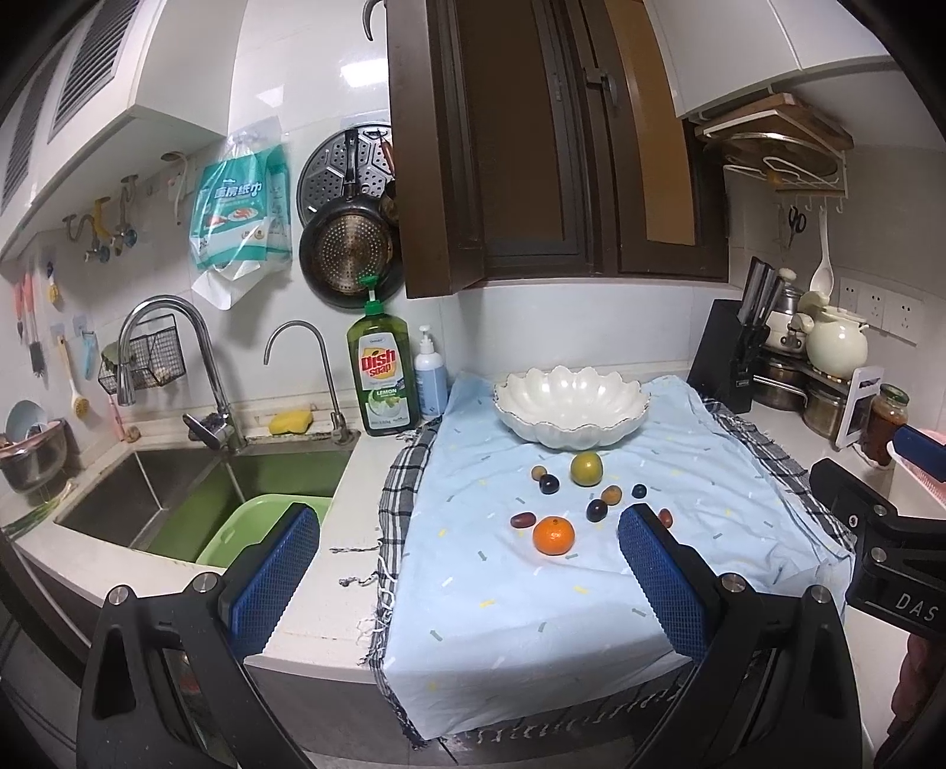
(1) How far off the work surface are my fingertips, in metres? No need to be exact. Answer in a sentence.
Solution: To bring its tips level with the work surface, the hand must descend 0.22 m.
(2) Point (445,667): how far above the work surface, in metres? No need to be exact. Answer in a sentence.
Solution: Measured up from the work surface, point (445,667) is at 0.00 m.
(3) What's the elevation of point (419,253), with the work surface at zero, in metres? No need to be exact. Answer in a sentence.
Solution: Point (419,253) is 0.32 m above the work surface.
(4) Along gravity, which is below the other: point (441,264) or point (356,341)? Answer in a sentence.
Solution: Of point (441,264) and point (356,341), point (356,341) is lower.
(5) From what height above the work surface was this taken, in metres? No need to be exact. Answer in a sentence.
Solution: The camera is 0.31 m above the work surface.
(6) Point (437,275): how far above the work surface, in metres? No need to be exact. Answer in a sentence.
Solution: Measured up from the work surface, point (437,275) is at 0.29 m.
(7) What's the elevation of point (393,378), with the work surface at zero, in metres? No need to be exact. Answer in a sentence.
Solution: Relative to the work surface, the height of point (393,378) is 0.11 m.
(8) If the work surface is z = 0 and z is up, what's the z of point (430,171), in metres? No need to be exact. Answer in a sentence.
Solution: Point (430,171) is 0.42 m above the work surface.
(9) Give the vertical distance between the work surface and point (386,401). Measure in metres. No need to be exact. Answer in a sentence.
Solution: Relative to the work surface, the height of point (386,401) is 0.07 m.
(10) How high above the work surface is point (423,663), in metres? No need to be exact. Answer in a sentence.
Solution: Point (423,663) is 0.00 m above the work surface.
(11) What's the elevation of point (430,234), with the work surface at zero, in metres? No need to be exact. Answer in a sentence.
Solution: Point (430,234) is 0.34 m above the work surface.
